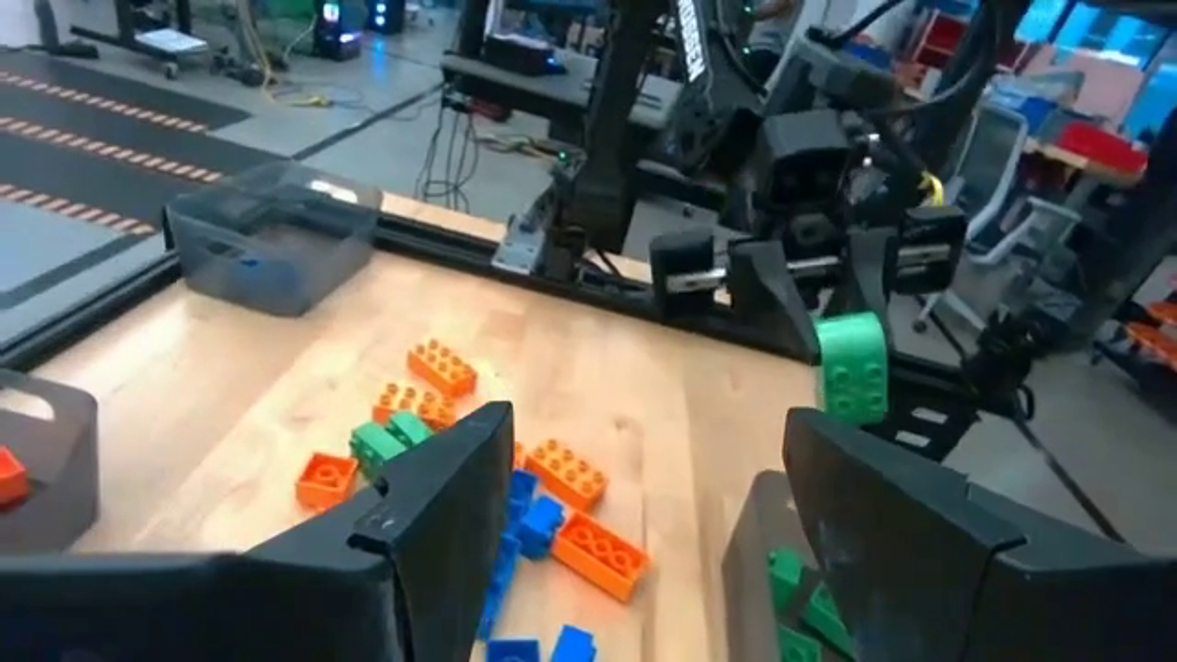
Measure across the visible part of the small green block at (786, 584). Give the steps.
Real size ≈ 4.6 cm
Edge pixels: (786, 548), (786, 611)
Apparent size = 611 - 548 = 63 px
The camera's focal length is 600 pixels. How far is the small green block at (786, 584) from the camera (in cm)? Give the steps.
Distance from the camera = focal length · real size / apparent size = 600 · 4.6 / 63 = 43.8 cm
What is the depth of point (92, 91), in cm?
315.1
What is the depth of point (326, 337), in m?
0.589
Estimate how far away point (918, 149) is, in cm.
64.5
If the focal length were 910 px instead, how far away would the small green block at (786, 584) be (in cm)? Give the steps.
Distance from the camera = focal length · real size / apparent size = 910 · 4.6 / 63 = 66.4 cm
